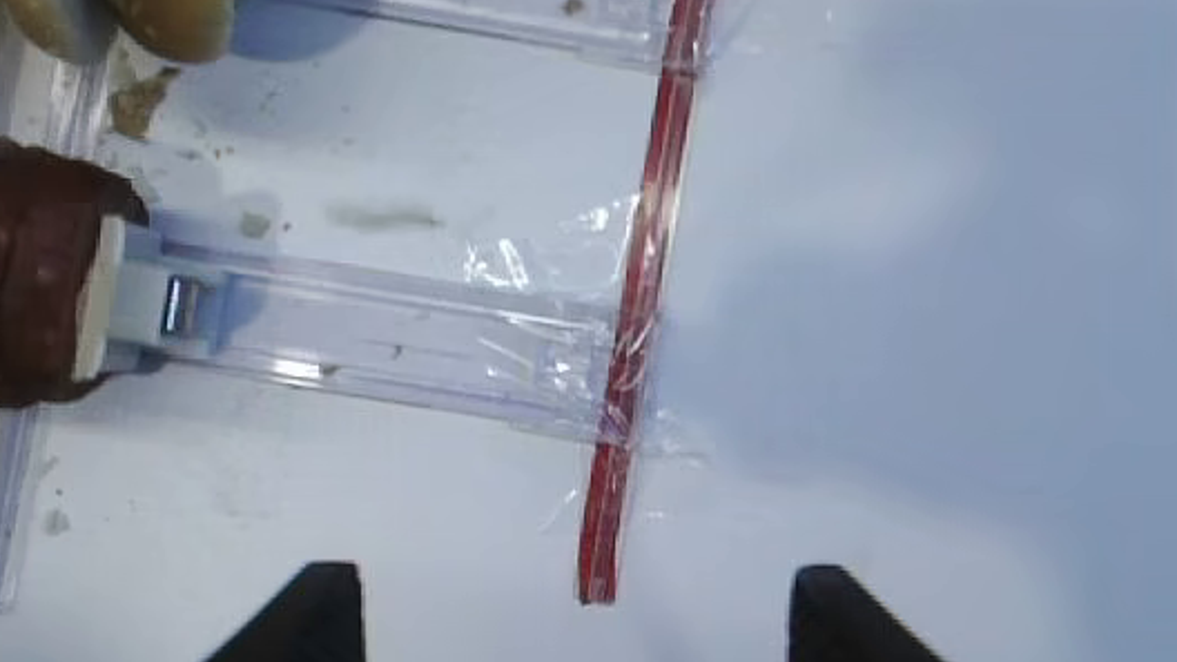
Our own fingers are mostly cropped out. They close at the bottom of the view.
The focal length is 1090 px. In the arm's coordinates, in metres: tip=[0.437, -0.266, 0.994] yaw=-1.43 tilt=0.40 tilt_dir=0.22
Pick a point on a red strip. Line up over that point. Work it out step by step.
Red strip: at (654, 224)
Where the gripper would land: (594, 479)
Error right in the image ≈ 0.016 m
Error up in the image ≈ 0.072 m
Image right, in the arm's axes = (cos(yaw), sin(yaw)) = (cos(-1.43), sin(-1.43)) = (0.140, -0.990)
Image up, in the arm's axes = (-sin(yaw), cos(yaw)) = (0.990, 0.140)
Move = error right × image right + error up × image up = 0.016 × (0.140, -0.990) + 0.072 × (0.990, 0.140) = (0.074, -0.006) m
New position = tip + move = (0.437, -0.266) + (0.074, -0.006) = (0.511, -0.272) m
Length of the move = √(0.074² + (-0.006)²) = 0.074 m
Already lined up (within 0.02 m)? 0.074 ≥ 0.02, so no
